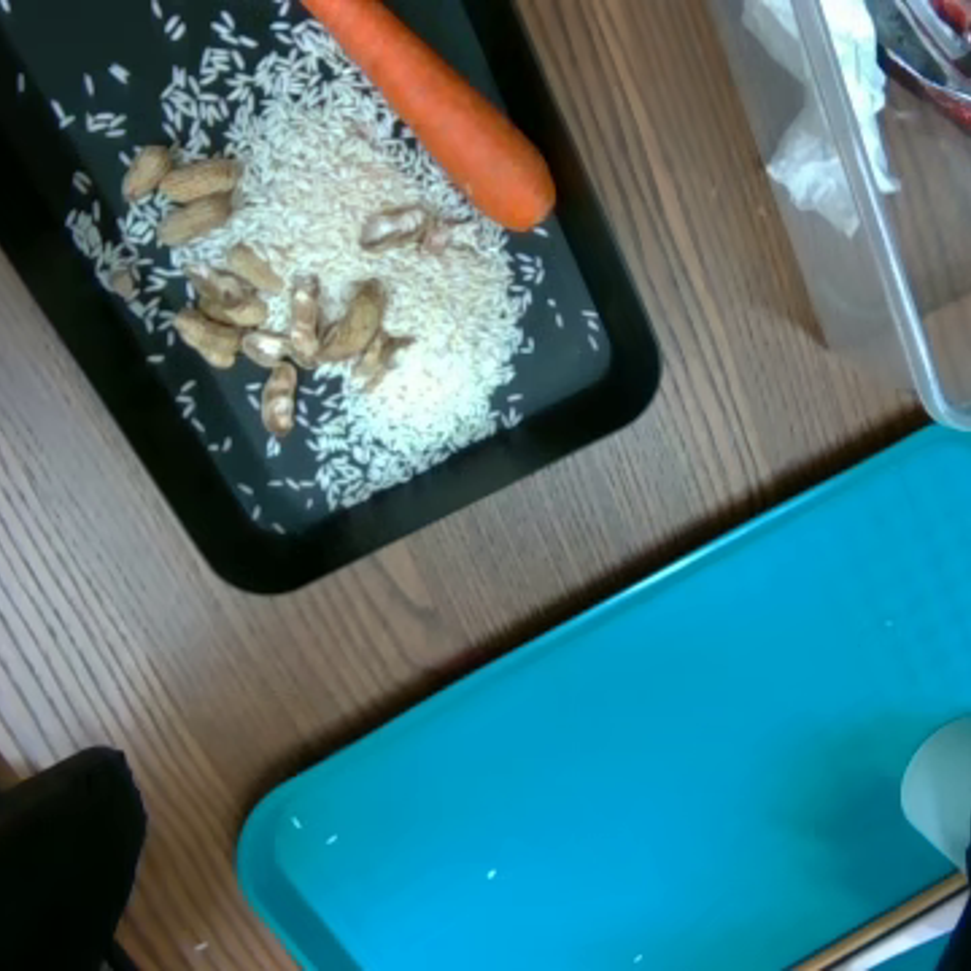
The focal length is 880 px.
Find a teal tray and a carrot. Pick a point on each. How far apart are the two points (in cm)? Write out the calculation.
Teal tray: pixel (619, 810), depth ≈ 42.9 cm
Carrot: pixel (467, 136), depth ≈ 30.9 cm
Difference across the image ≈ 28.9 cm
Depth difference = 42.9 − 30.9 = 12.0 cm
Total distance = √(difference across the image² + depth difference²) = √(28.9² + 12.0²) = 31.3 cm
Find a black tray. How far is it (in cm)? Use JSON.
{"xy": [271, 535], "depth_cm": 35.9}
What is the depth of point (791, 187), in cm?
34.6
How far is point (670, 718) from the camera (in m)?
0.418
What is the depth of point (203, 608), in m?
0.366
